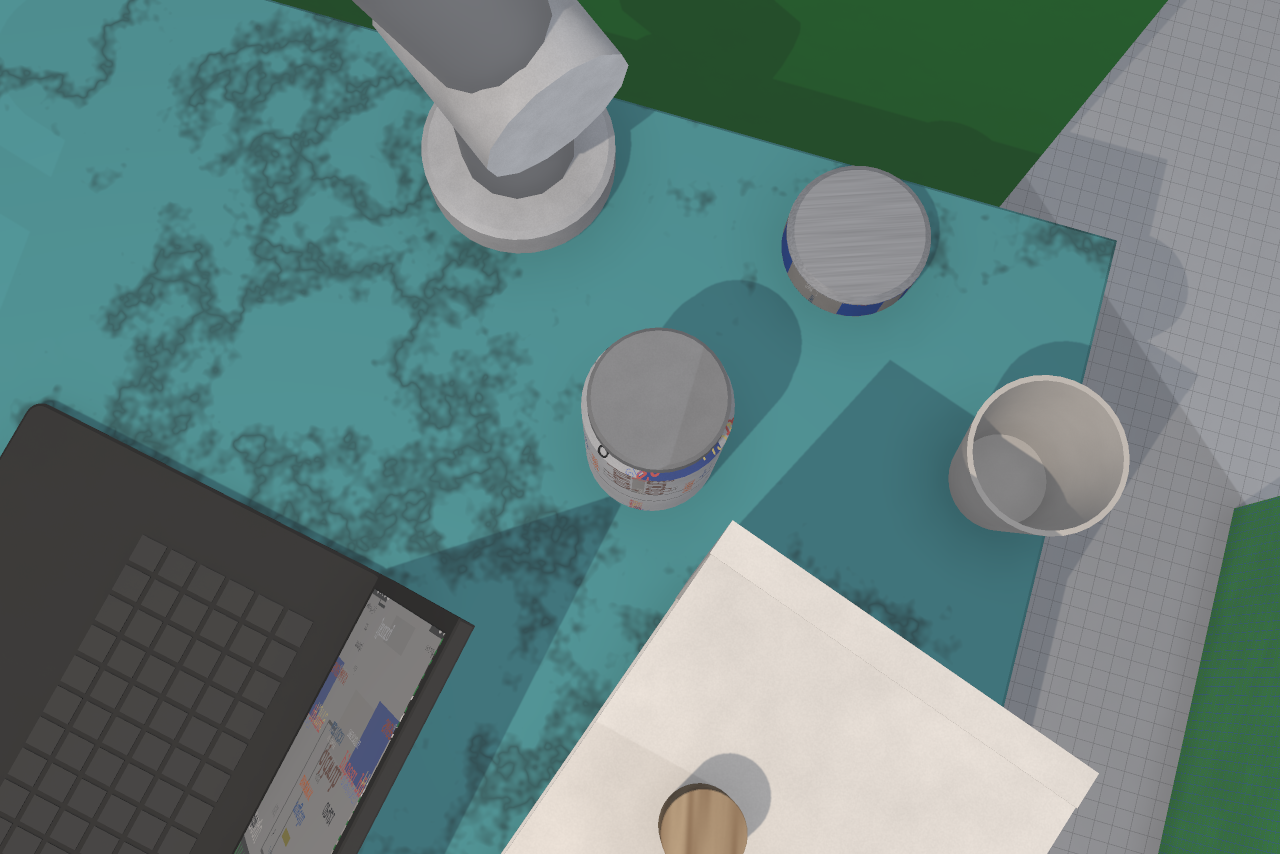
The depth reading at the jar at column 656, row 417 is 0.698 meters.
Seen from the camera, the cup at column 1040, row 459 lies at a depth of 0.849 meters.
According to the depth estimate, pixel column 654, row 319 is 0.863 meters from the camera.
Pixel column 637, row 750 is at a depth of 0.517 meters.
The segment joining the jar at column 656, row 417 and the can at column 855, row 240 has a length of 0.210 meters.
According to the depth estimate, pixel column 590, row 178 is 0.841 meters from the camera.
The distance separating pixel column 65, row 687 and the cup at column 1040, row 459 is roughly 0.575 meters.
